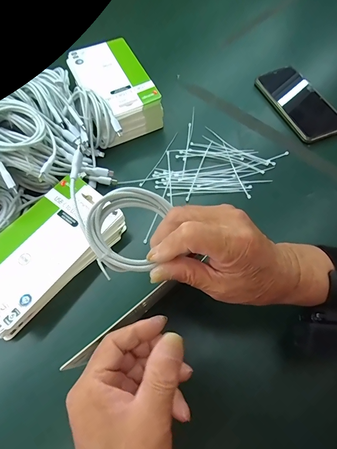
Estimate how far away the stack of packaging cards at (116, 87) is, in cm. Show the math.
Endpoints: (94, 45), (144, 135)
Real size ≈ 17.2 cm
Size in the image = sqrt((144 - 94)^2 + (135 - 45)^2) = 103 px
Focal length ≈ 290 px
Depth = focal length * real size / size in the image = 290 * 17.2 / 103 = 48.4 cm
